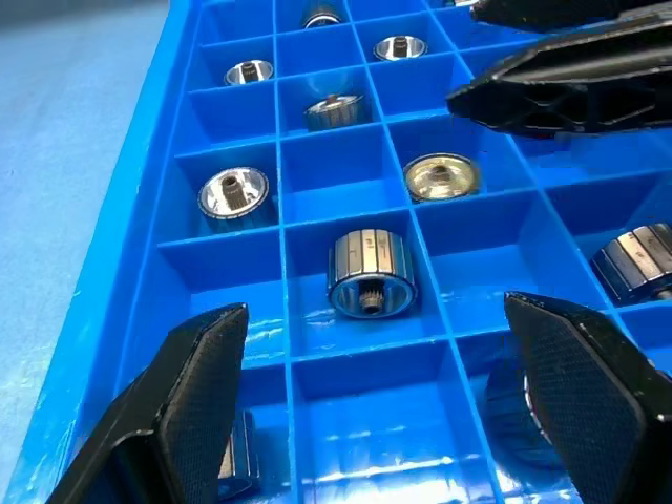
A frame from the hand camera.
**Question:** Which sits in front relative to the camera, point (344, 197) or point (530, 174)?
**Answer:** Point (530, 174) is nearer the lens.

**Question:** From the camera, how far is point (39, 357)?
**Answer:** Close to 18.4 cm.

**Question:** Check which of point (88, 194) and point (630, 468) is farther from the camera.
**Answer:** Point (88, 194) is deeper.

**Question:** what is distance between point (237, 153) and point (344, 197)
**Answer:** roughly 5.7 cm

